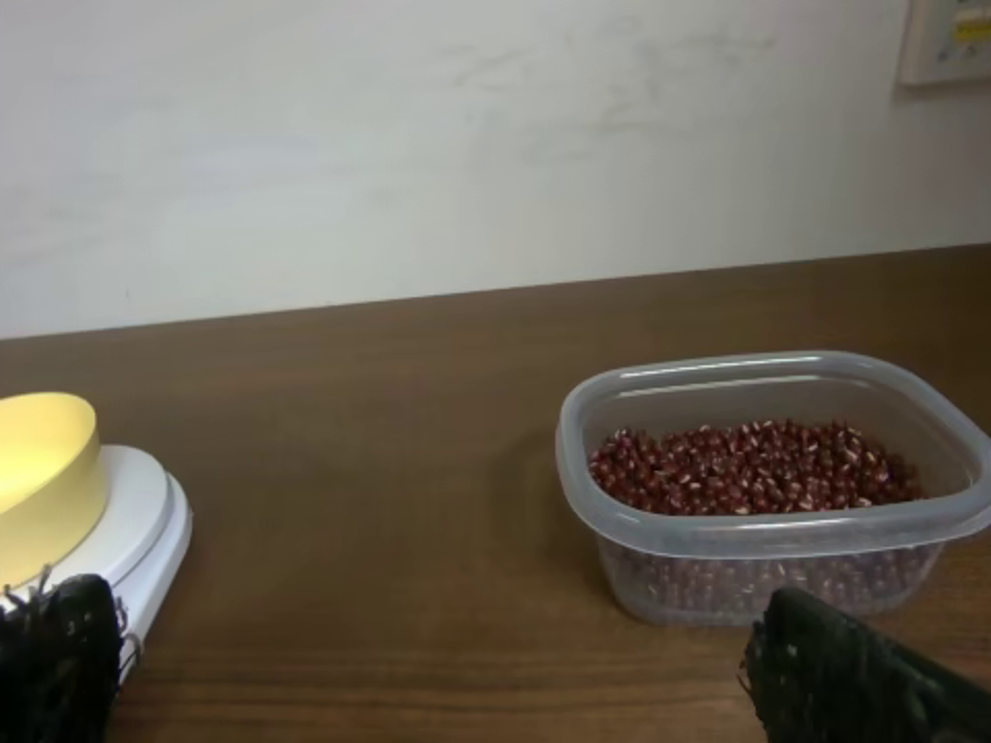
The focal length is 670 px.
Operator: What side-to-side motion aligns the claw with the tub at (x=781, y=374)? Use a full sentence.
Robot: Seen from the wrist camera, the tub at (x=781, y=374) is offset from the fingertips by 6.3 in to the right.
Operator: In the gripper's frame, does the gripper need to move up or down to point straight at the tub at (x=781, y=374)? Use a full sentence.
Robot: For pointing at the tub at (x=781, y=374), the required vertical shift in the gripper's own frame is down.
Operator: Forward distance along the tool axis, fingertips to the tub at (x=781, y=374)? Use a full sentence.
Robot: To be level with the tub at (x=781, y=374), the gripper must still advance 8.7 in.
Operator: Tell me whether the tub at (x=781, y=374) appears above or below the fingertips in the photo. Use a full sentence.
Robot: In the photo, the tub at (x=781, y=374) is above the fingertips.
